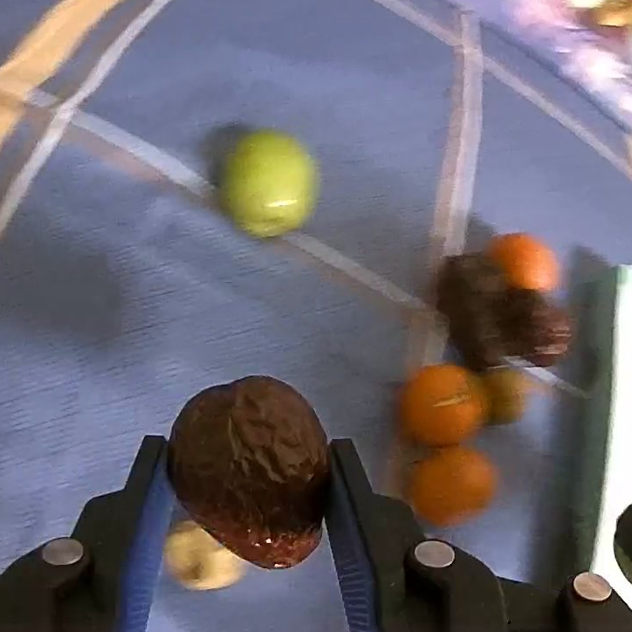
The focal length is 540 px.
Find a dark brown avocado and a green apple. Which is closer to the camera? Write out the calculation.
Dark brown avocado: at (248, 467), depth ≈ 9.5 cm
Green apple: at (267, 181), depth ≈ 20.4 cm
Compare the depths: 9.5 < 20.4
Closer: dark brown avocado
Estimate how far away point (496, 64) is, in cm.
33.4
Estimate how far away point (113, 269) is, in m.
0.200
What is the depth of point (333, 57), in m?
0.279
